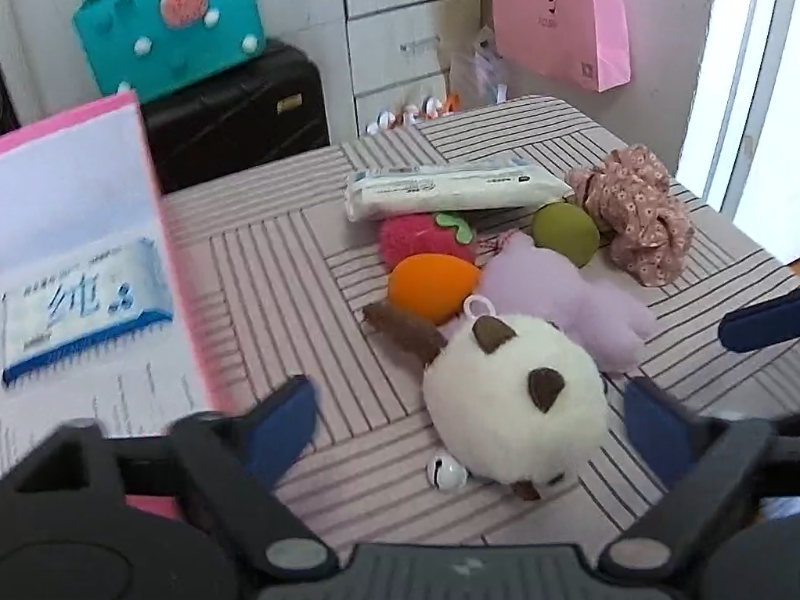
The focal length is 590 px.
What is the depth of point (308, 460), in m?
0.259
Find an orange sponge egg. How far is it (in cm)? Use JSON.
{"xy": [428, 287], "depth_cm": 30.6}
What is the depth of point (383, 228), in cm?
34.4
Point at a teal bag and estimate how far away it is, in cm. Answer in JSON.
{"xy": [176, 15], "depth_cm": 73.8}
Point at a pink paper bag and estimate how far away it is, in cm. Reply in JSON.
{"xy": [559, 11], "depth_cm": 93.6}
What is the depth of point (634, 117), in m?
0.974
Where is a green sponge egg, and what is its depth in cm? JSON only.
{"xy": [563, 227], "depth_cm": 34.6}
